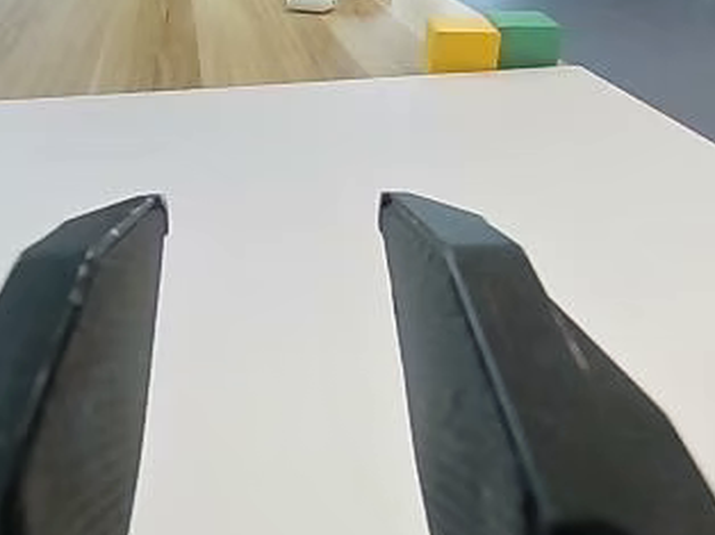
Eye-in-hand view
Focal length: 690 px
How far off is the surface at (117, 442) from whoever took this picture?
Estimated at 7.3 centimeters.

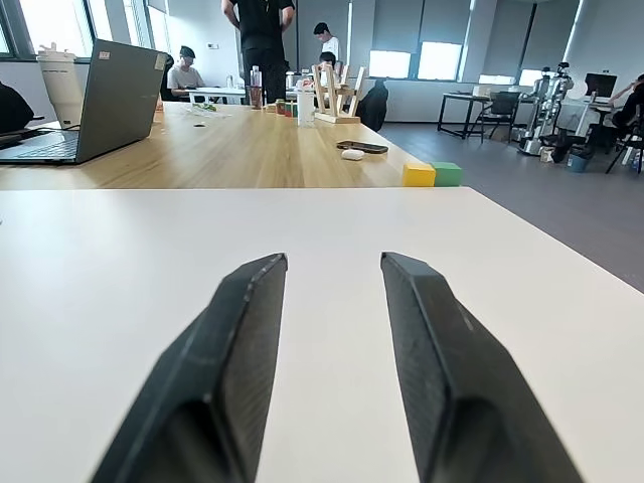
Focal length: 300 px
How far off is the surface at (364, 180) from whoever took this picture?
Estimated at 59.5 centimeters.

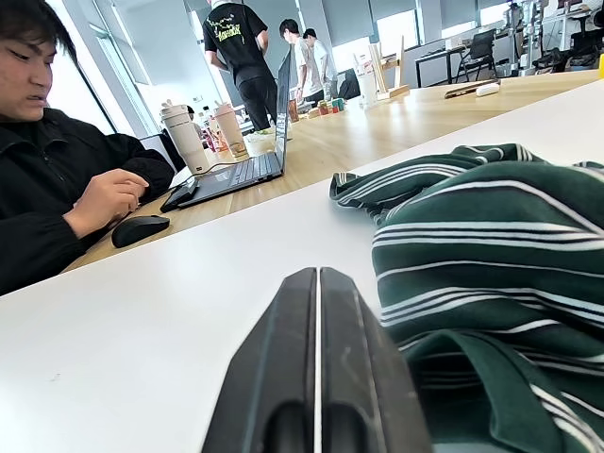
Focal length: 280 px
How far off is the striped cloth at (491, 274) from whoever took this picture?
Estimated at 11.7 centimeters.

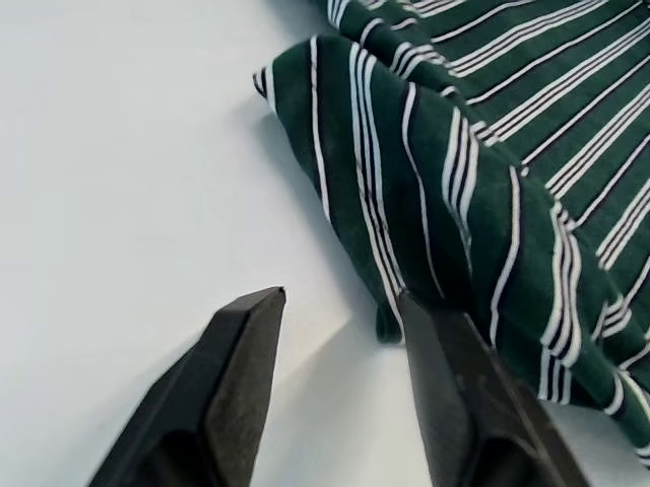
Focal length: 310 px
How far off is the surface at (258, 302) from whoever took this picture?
Estimated at 7.9 centimeters.

